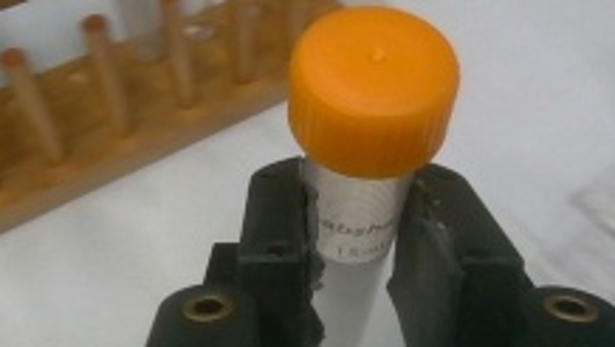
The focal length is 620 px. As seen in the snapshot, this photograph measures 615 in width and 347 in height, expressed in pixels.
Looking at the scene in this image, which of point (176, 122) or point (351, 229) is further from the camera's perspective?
point (176, 122)

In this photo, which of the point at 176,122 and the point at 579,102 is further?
the point at 579,102

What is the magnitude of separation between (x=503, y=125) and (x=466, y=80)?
1.31 inches

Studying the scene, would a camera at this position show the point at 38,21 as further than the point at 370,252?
Yes

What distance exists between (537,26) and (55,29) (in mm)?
264

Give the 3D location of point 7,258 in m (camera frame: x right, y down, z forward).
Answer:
(-0.120, 0.034, 0.242)

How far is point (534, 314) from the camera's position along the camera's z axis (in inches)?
2.77

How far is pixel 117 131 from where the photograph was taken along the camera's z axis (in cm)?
26.0

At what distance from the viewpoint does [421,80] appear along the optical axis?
0.200ft

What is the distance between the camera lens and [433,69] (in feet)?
0.20

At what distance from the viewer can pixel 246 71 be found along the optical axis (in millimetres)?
279

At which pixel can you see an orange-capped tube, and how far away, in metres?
(368, 145), 0.062 metres

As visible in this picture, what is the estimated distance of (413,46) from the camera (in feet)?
0.21

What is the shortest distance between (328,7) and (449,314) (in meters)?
0.27

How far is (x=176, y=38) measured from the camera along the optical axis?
0.24 m

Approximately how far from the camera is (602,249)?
0.829 feet

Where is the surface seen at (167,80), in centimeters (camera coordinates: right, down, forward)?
(-6.5, -4.4, 28.6)

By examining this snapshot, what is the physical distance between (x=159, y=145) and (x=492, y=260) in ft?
0.71
